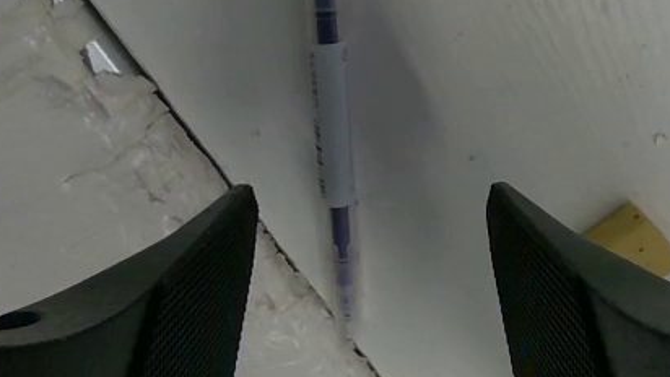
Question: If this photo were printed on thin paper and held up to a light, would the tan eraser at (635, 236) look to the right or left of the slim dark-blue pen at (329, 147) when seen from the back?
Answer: left

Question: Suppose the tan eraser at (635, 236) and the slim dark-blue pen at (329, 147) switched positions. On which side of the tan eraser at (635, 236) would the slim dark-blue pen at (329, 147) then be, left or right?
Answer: right

